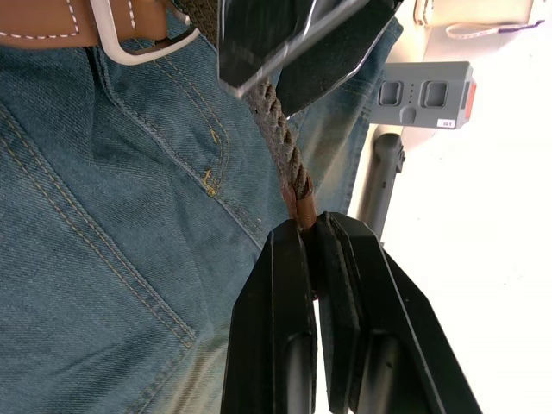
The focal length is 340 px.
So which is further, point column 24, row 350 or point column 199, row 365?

point column 199, row 365

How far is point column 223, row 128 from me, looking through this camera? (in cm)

22.5

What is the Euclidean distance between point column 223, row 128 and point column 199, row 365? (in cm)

17.7

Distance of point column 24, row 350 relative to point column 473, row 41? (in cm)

80.4

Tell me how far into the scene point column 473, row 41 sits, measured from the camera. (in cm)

65.6

